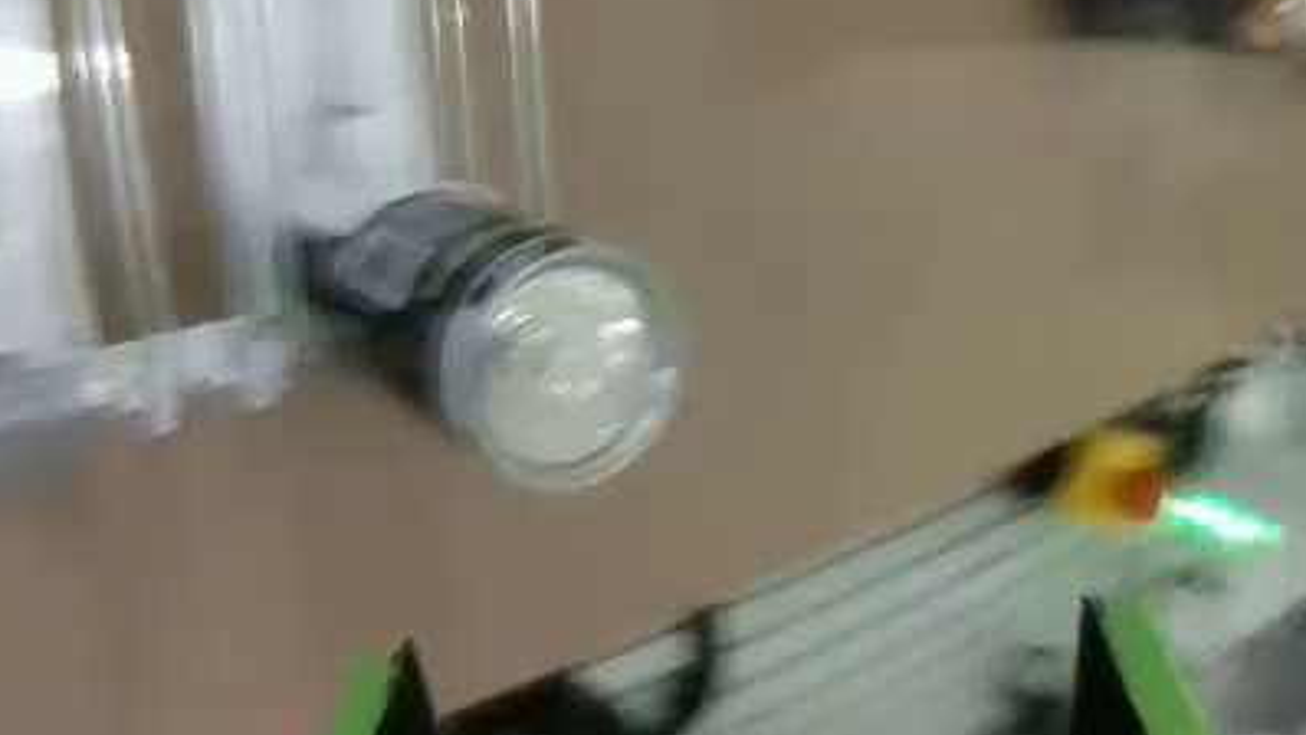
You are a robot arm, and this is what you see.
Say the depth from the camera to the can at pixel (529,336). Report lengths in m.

roughly 0.248 m

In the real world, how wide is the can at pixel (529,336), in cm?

roughly 4.8 cm

